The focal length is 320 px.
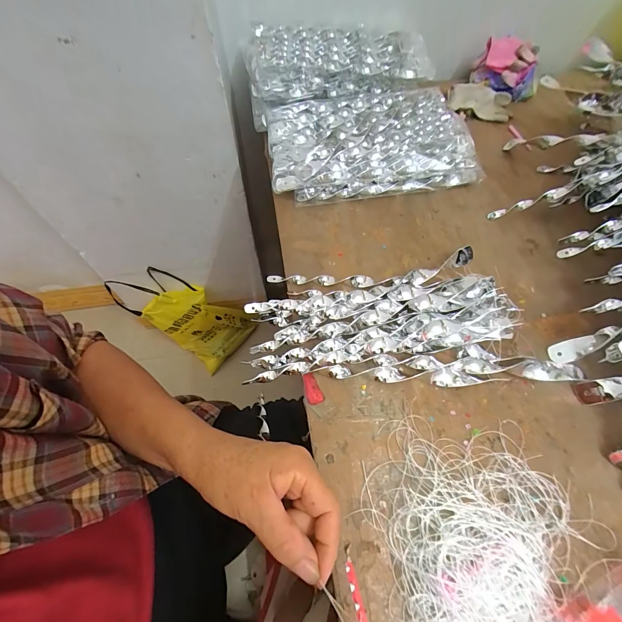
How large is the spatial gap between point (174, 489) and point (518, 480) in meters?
0.448

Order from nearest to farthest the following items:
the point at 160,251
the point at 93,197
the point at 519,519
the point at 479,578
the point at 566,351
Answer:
the point at 479,578 < the point at 519,519 < the point at 566,351 < the point at 93,197 < the point at 160,251

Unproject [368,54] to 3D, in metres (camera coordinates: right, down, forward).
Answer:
(0.100, -0.445, 0.551)

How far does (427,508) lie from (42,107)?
2.685 feet

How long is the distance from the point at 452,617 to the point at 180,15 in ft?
2.401

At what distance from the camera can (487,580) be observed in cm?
26.6

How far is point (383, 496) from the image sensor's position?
11.92 inches

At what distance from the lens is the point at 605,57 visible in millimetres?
591

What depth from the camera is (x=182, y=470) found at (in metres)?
0.233

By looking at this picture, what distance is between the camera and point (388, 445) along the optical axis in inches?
12.82

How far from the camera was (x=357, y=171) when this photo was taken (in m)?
0.484

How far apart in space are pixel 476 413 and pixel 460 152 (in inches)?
16.18

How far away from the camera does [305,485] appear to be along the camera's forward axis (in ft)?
0.730

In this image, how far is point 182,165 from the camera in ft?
2.141

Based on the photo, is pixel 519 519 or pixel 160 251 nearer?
pixel 519 519

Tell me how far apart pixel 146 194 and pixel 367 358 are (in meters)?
0.634

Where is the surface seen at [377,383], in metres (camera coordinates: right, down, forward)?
(0.075, 0.082, 0.359)

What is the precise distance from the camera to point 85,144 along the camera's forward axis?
59.8 cm

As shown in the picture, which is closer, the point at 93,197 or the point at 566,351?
the point at 566,351

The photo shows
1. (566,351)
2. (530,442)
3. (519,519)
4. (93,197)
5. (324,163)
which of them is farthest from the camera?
(93,197)

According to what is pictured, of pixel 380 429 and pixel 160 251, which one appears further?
pixel 160 251

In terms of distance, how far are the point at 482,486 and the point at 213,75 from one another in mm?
673

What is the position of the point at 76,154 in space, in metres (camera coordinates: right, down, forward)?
(-0.451, -0.302, 0.613)
